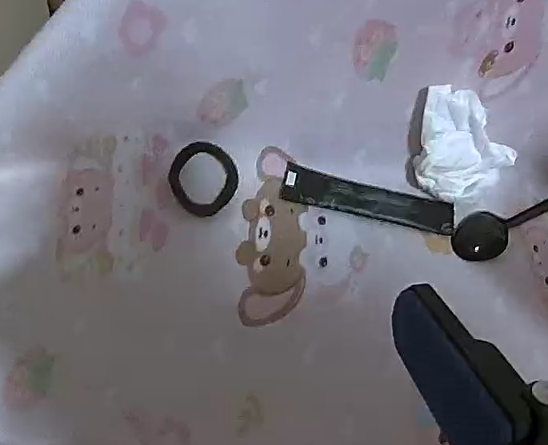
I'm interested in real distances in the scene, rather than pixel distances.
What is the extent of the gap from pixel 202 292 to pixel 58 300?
6.8 centimetres

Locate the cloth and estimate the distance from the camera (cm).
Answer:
[347, 10], 20.7 cm

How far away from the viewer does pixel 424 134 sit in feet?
0.82

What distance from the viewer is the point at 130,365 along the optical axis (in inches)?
8.02

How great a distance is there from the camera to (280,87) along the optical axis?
0.24 meters

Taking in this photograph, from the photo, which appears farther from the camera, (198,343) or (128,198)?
(128,198)

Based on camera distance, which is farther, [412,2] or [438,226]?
[438,226]

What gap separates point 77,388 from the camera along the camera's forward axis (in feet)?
0.64

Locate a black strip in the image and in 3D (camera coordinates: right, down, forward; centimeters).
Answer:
[367,200], at (5.1, -1.1, 26.4)

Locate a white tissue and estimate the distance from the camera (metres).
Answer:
(455, 142), 0.253 metres

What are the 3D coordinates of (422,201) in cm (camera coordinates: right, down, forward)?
(8.4, -1.0, 26.9)

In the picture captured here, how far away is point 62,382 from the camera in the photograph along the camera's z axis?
19.3 centimetres

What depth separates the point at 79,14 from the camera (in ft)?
0.57

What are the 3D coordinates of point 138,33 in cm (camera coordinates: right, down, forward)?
(-5.5, -7.7, 18.6)

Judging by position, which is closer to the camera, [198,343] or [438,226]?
[198,343]

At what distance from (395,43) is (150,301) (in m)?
0.17

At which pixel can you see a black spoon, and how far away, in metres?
(487, 234), 0.263 metres

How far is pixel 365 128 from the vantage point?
0.844ft

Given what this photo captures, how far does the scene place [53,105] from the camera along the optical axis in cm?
20.5

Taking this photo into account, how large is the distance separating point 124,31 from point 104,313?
0.13 meters

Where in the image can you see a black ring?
(203, 178)

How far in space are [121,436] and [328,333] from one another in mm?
102
